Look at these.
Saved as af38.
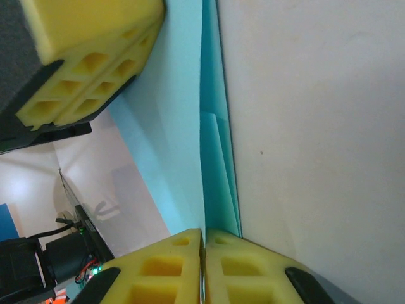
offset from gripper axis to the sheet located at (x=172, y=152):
Left 0.5 inches and up 1.0 inches.
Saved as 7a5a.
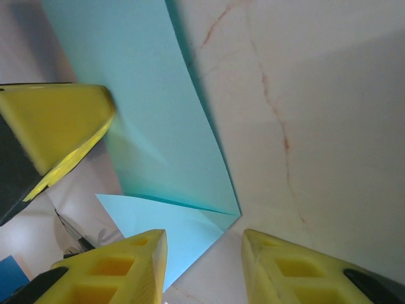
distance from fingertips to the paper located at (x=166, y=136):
1.7 inches.
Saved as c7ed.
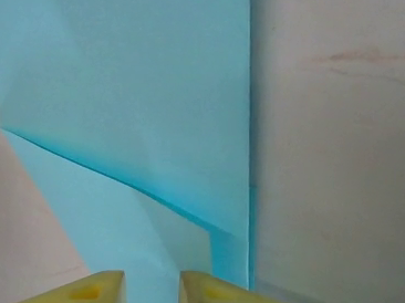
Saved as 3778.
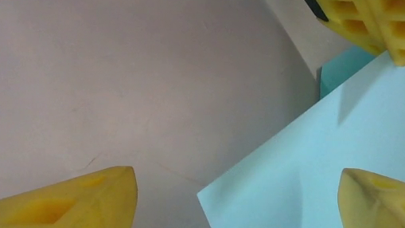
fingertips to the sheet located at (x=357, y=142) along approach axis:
1.3 inches.
